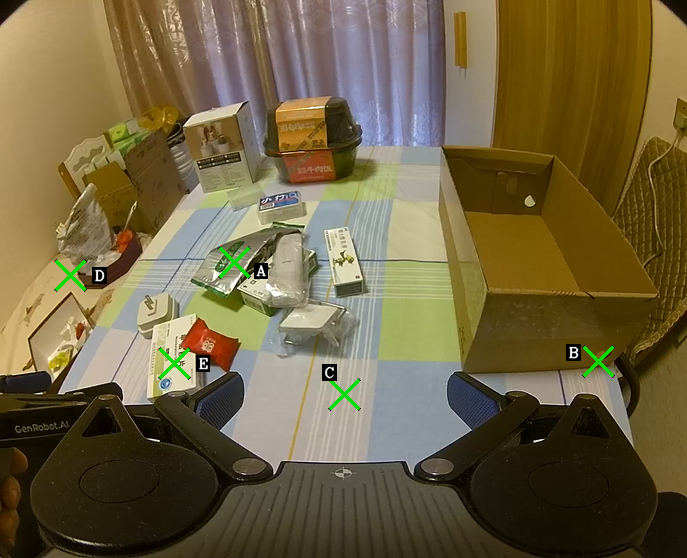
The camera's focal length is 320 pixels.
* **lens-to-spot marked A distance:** 44.0 cm
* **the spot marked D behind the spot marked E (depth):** 69.9 cm
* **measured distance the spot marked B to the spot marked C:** 30.8 cm
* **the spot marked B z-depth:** 29.0 cm
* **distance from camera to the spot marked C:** 33.5 cm
